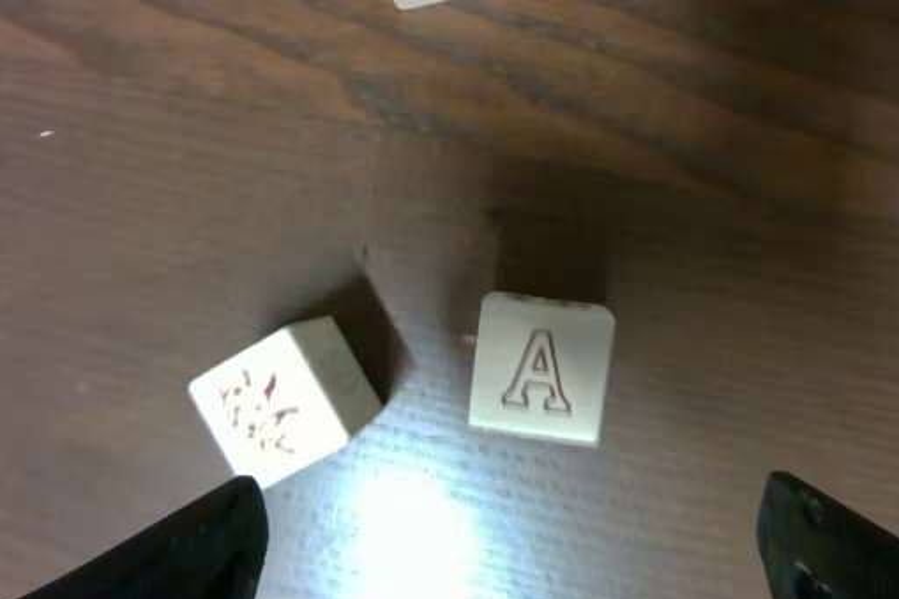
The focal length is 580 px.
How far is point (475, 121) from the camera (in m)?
0.155
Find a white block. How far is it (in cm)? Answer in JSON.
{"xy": [285, 398], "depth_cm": 13.3}
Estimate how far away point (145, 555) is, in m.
0.072
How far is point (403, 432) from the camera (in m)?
0.163
